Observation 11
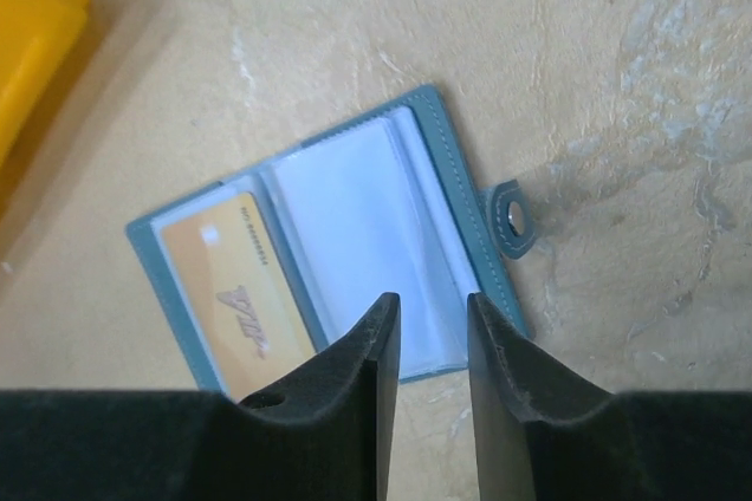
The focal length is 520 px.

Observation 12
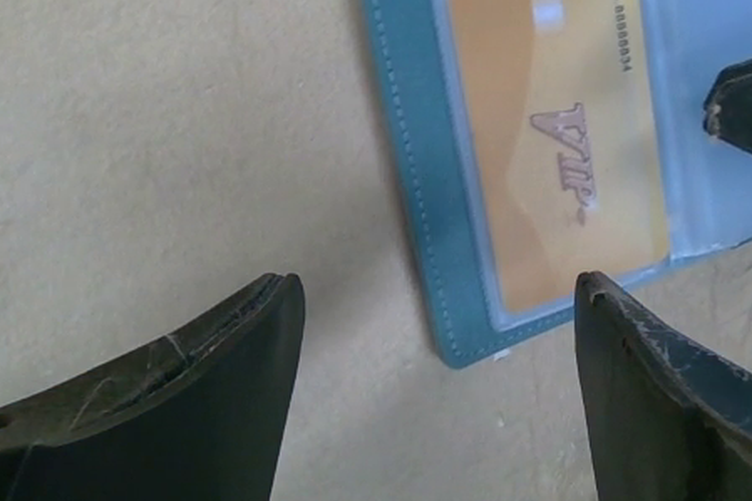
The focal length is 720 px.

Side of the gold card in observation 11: left.
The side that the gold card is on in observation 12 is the right.
